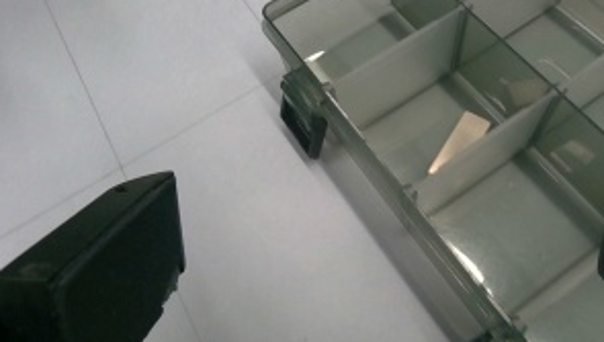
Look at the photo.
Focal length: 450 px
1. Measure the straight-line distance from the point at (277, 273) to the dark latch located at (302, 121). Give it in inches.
I'd say 2.4 inches.
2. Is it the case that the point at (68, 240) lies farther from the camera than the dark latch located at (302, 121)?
No
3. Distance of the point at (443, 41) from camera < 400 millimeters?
Yes
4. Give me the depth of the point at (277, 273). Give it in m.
The depth is 0.178 meters.
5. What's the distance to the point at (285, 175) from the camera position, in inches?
Its depth is about 7.6 inches.
